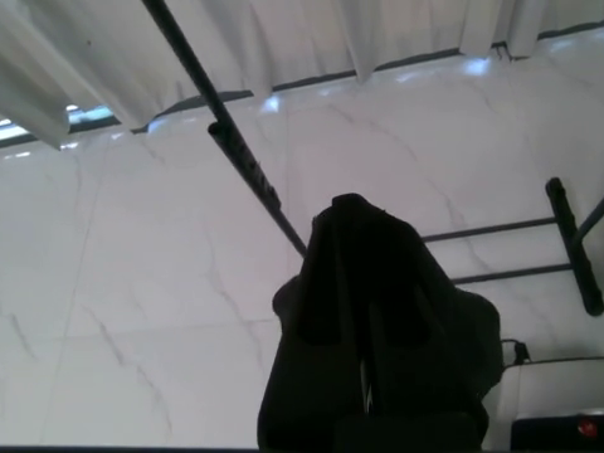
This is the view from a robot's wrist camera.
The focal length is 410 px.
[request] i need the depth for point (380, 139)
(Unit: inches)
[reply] ~55.7 in
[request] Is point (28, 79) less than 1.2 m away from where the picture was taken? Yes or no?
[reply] No
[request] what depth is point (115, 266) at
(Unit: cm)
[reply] ~145.4 cm
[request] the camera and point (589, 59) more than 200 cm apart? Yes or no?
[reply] No
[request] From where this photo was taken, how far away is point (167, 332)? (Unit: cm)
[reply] ~129.8 cm
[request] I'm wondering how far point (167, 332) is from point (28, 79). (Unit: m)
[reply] ~1.129 m
